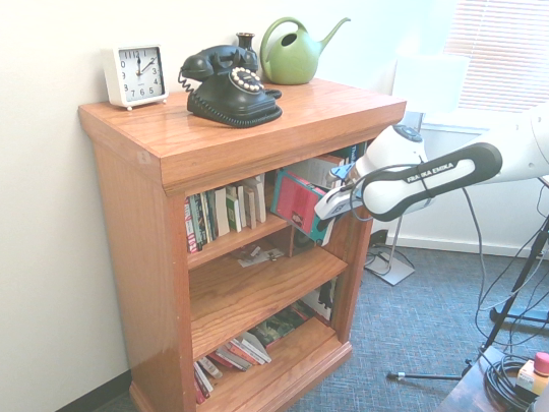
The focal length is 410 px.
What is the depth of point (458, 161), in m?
0.671
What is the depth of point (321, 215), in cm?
92.7
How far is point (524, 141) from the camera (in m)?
0.627
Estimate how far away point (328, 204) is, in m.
0.909
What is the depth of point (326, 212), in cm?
91.5
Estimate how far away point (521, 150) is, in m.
0.630
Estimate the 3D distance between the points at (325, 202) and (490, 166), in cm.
34.8
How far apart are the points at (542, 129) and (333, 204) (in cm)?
40.3
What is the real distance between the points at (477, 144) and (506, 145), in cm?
4.1
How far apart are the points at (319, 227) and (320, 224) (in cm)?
1.1
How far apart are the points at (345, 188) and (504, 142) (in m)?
0.328
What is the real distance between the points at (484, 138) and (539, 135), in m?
0.073
